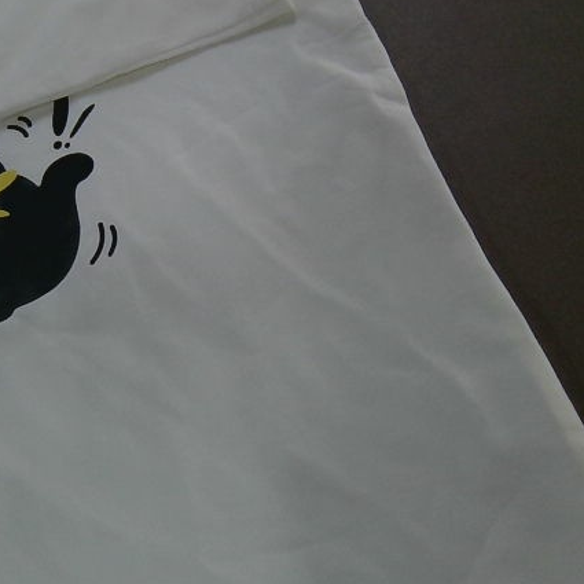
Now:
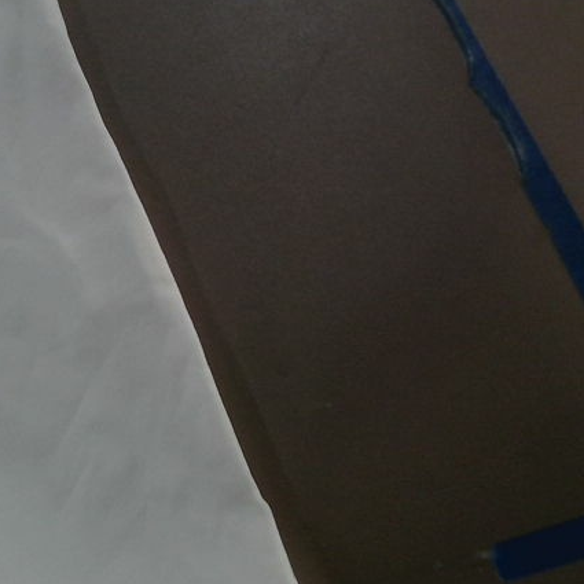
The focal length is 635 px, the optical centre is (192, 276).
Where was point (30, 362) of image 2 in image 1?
[435, 493]
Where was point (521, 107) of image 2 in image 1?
out of view
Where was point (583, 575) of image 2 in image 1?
out of view
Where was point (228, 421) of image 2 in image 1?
out of view
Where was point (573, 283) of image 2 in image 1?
out of view
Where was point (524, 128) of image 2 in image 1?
out of view
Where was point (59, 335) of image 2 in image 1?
[464, 471]
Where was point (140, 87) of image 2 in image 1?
[523, 228]
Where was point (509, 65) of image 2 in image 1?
out of view
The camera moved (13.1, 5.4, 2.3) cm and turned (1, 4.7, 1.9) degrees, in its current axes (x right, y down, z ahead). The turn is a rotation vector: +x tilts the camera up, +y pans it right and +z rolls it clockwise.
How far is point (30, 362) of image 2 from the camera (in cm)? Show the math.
Match in image 1: (435, 493)
Lens distortion: small
With the camera's turn undone = (435, 493) rotated by (-1, -4.7, -1.9) degrees = (385, 492)
Shift in x = 385 - 30 = 355 px
Pixels from centre = 385 - 192 = 193 px
Depth = (focal length * move right - pixels from centre * move ahead) / shift = (635 * 13.1 - 193 * 2.3) / 355 = (8318.5 - 443.9) / 355 = 7874.6 / 355 = 22.2 cm
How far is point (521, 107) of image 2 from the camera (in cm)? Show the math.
Match in image 1: out of view, so can't triangulate
Depth by eye ≈ 20.8 cm
